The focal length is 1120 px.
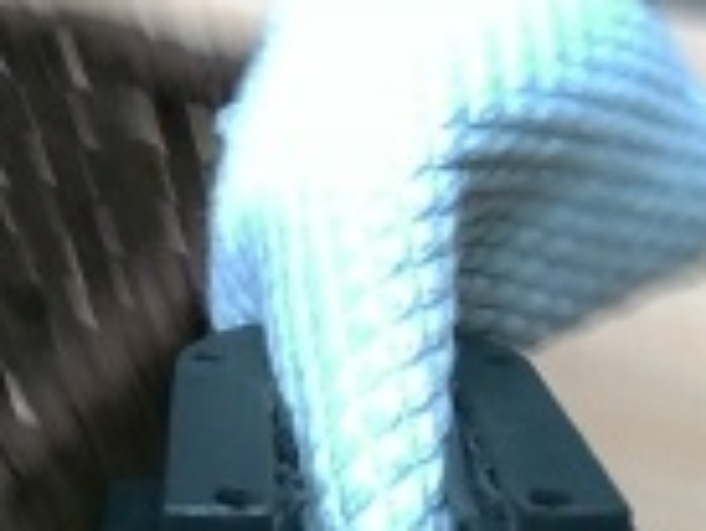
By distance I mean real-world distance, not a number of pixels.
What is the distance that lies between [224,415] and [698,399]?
208mm

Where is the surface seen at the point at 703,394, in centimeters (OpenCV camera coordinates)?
(8.2, 3.1, 27.2)

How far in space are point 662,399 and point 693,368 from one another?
1.4 centimetres

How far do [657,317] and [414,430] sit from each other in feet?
0.725

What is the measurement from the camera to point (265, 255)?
0.094 m

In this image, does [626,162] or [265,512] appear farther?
[626,162]

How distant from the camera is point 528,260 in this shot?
0.106 meters

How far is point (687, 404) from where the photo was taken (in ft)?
0.882

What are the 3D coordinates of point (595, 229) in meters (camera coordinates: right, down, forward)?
(0.022, -0.003, 0.106)

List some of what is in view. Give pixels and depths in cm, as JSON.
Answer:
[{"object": "cloth", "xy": [394, 404], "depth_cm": 8.5}]

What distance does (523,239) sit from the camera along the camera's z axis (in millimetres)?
103

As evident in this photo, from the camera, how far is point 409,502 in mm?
82

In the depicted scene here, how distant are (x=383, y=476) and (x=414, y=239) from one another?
0.019 metres

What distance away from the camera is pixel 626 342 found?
0.286 meters

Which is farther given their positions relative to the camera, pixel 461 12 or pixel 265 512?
pixel 461 12

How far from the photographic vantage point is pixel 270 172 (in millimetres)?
95

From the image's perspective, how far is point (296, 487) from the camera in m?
0.085
